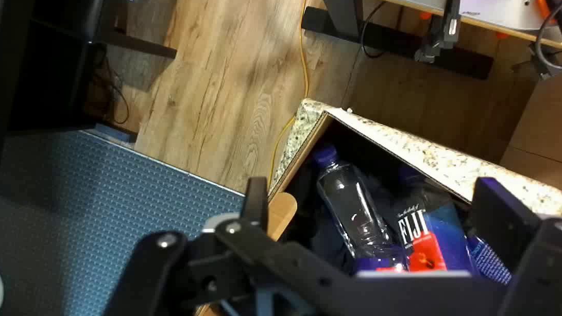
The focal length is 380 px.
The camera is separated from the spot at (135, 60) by 1.620 meters.
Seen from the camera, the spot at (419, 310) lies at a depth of 0.084 meters.
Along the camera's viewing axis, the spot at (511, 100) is 1.298 meters out.
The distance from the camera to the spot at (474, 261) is 0.420 meters.
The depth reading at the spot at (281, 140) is 1.538 meters.
